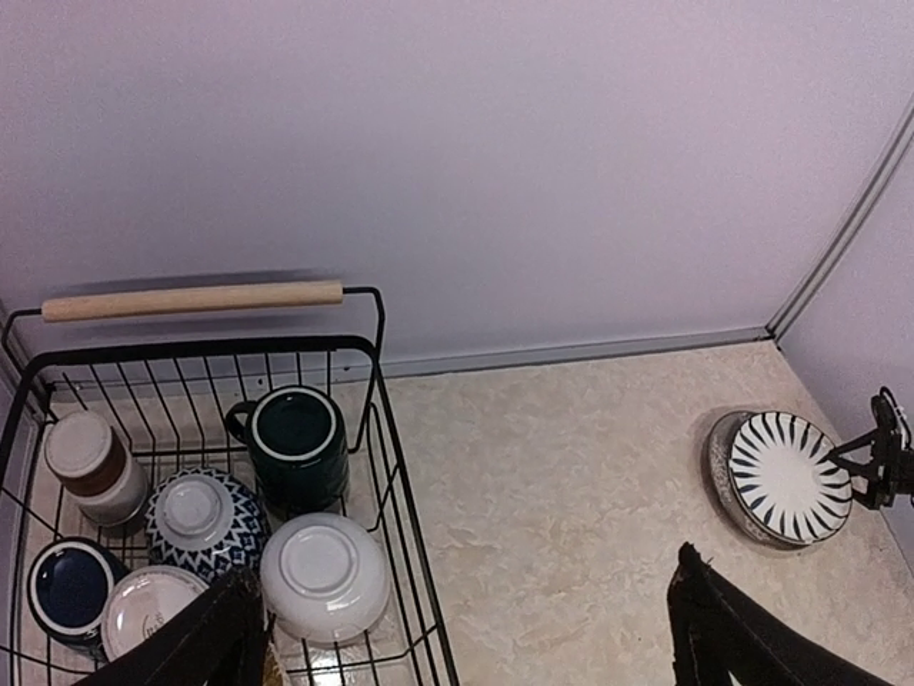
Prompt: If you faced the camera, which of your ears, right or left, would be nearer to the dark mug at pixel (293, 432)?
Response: Right.

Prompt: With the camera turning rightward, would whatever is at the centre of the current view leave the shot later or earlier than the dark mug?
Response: Later.

